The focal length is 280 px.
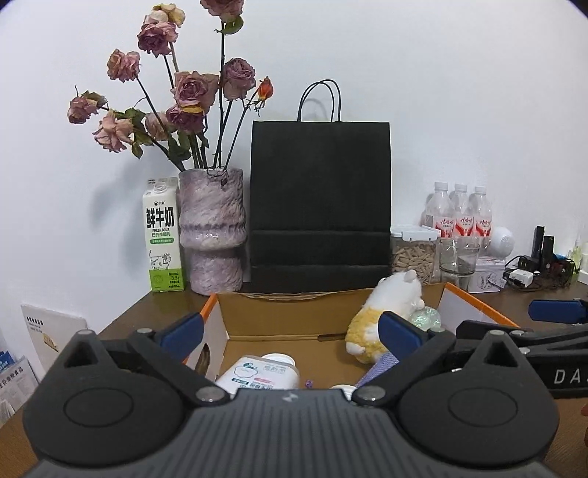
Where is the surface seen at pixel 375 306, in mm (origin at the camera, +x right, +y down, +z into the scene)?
(93, 68, 294)

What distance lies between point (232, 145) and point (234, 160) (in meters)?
0.038

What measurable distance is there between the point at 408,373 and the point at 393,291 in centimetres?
24.4

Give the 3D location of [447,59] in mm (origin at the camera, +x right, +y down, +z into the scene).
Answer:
(399, -478, 499)

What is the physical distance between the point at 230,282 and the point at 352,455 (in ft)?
1.632

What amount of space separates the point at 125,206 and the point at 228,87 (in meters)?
0.414

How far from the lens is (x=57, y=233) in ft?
1.997

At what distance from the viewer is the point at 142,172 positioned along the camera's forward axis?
577 mm

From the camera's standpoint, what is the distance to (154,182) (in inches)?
20.01

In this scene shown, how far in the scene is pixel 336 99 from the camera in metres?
0.537

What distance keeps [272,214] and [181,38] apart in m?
0.526

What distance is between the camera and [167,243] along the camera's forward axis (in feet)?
1.670

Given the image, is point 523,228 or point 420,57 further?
point 523,228

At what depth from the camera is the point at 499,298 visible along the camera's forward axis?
440mm

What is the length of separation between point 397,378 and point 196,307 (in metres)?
0.448

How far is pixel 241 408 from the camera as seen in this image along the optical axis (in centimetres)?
5.3

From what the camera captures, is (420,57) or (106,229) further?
(106,229)

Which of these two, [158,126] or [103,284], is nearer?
[158,126]

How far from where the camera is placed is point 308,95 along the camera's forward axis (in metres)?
0.537

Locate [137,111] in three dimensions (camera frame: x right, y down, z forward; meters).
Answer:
(-0.287, -0.250, 0.410)

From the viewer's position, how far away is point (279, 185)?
472mm
